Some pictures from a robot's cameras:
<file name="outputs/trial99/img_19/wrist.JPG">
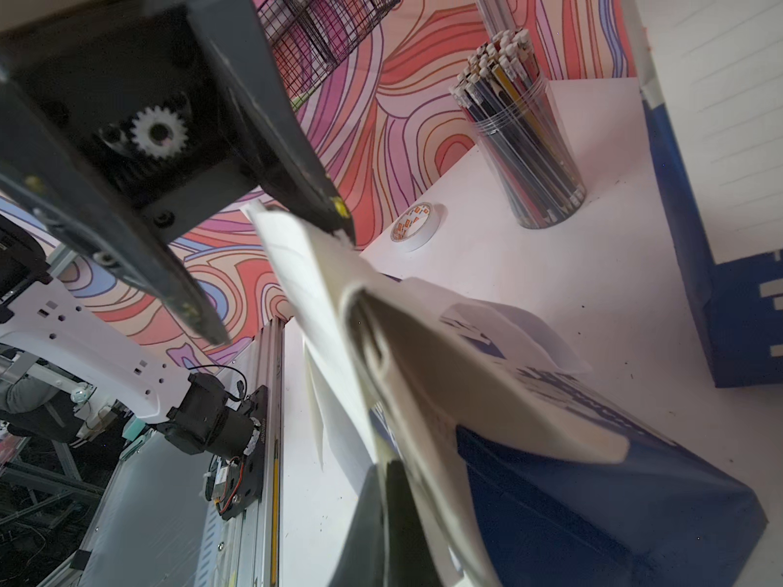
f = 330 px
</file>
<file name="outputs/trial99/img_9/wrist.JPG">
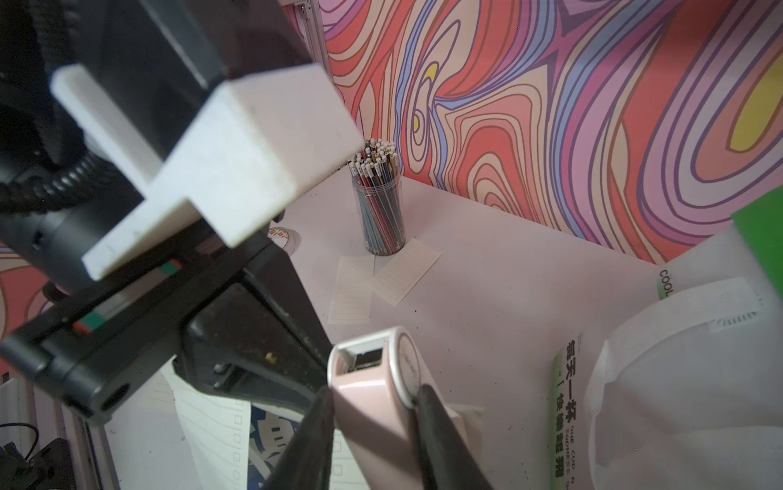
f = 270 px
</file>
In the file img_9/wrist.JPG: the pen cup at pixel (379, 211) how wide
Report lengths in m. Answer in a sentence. It measures about 0.072m.
